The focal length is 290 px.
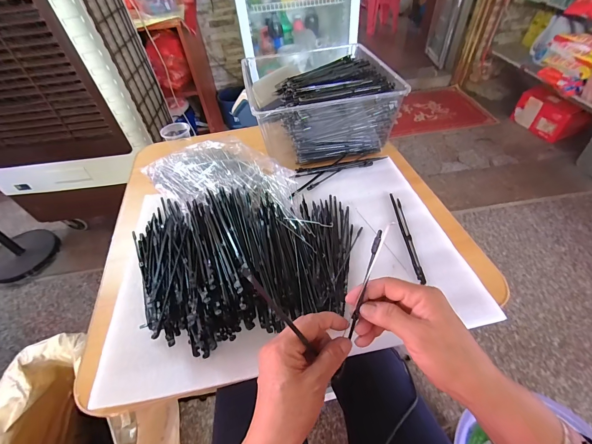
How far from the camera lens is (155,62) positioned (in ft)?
4.558

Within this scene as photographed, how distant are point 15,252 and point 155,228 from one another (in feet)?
4.552

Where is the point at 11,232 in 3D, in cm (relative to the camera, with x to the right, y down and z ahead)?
(-148.9, 5.6, 149.9)

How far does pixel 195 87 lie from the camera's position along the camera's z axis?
5.158 ft

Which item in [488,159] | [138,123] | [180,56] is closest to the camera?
[138,123]

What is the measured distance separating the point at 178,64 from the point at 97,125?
2.116ft

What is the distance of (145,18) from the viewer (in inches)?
50.32

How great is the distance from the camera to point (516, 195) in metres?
1.501

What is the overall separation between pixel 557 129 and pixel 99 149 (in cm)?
253.4

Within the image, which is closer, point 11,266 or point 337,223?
point 337,223

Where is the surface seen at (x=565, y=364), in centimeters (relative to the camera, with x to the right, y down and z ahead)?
(91.9, 48.7, 97.7)

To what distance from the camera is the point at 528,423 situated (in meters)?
0.226

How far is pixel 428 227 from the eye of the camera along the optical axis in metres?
0.470

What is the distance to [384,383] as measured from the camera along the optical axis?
1.518 feet

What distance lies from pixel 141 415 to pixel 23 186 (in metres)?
1.150

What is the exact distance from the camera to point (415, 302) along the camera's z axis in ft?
0.842

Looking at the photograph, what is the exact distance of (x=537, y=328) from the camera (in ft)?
3.466

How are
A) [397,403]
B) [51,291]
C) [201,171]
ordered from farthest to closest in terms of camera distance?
1. [51,291]
2. [201,171]
3. [397,403]

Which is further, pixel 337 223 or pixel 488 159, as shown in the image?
pixel 488 159

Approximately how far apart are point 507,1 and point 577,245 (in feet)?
5.913

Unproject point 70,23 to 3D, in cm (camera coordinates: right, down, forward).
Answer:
(-65.7, -57.7, 83.3)

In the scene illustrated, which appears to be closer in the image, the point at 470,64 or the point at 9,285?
the point at 9,285

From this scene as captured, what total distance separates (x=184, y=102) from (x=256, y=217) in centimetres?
147.4
